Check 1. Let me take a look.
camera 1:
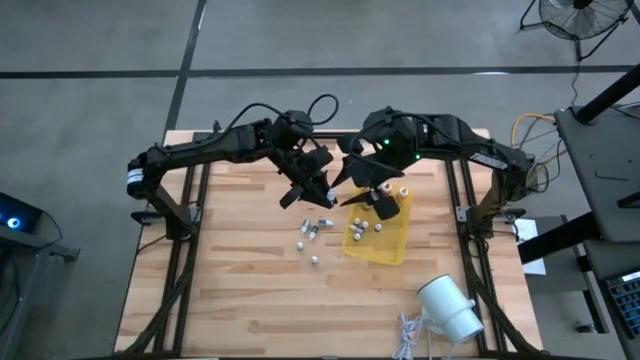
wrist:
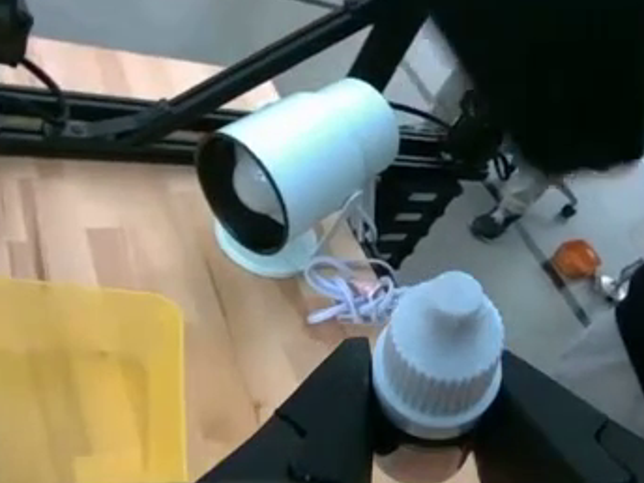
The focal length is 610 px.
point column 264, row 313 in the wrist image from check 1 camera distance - 54.1 centimeters
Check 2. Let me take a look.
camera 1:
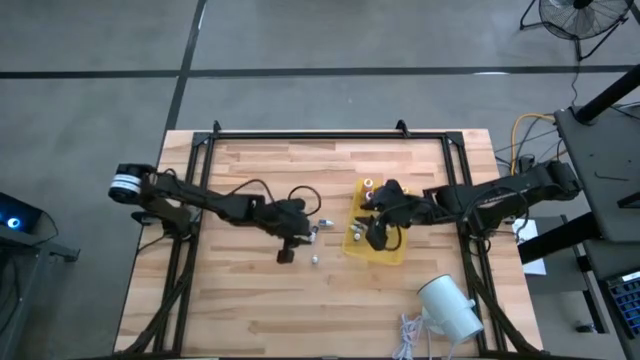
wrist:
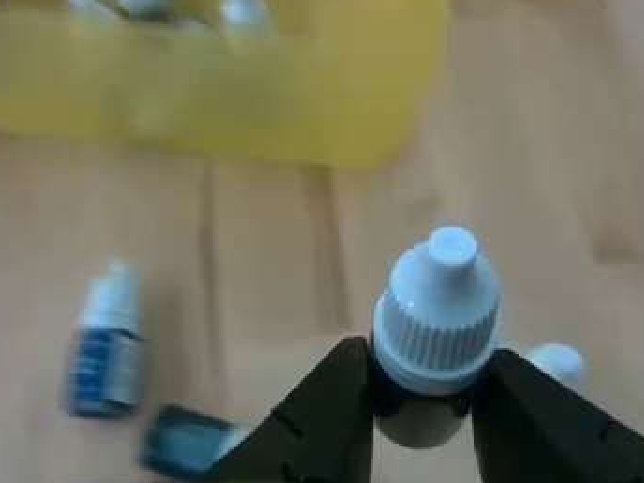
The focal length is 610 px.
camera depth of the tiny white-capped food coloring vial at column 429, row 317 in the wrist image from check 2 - 6.9 centimeters
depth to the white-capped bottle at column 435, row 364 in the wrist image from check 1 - 7.8 centimeters
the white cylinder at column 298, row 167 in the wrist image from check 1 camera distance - 46.8 centimeters
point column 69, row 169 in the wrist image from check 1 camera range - 56.1 centimeters
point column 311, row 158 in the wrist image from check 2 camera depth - 22.6 centimeters
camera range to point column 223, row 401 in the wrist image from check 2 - 18.9 centimeters
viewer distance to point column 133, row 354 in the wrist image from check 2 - 18.6 centimeters
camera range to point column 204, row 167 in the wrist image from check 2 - 22.9 centimeters
